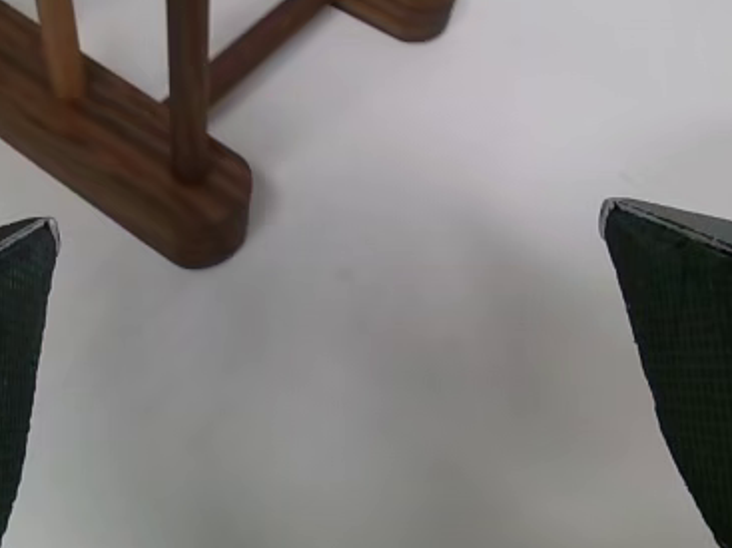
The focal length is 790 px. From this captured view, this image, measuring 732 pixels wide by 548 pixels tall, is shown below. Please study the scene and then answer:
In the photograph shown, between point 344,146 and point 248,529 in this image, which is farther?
point 344,146

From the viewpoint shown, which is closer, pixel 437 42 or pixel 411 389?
pixel 411 389

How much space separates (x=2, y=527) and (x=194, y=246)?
0.098 metres

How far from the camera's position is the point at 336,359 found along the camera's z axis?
0.174 meters

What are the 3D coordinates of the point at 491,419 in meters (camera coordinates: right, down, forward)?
(0.025, 0.029, 0.170)

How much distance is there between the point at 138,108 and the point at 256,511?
96 mm

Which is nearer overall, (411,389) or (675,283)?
(675,283)

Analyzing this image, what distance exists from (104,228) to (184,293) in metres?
0.027

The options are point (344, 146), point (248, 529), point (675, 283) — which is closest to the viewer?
point (675, 283)

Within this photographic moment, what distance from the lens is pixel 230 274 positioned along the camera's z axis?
18.2 centimetres

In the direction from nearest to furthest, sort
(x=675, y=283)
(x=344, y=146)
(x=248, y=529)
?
(x=675, y=283) < (x=248, y=529) < (x=344, y=146)

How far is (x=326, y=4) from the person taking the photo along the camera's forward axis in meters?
0.232

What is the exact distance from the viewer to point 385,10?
23.0 cm

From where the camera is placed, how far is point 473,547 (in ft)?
0.511

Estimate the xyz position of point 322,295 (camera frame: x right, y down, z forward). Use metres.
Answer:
(-0.010, 0.005, 0.182)

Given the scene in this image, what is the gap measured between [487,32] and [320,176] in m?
0.082

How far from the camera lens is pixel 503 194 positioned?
0.677 ft

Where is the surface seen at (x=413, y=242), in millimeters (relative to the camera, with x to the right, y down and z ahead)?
(11, -8, 194)

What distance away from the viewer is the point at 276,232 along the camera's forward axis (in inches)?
7.47

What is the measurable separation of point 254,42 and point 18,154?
7.0 cm

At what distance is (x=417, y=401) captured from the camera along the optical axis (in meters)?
0.171

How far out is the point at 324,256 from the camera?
0.188m

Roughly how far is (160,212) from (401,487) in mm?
76
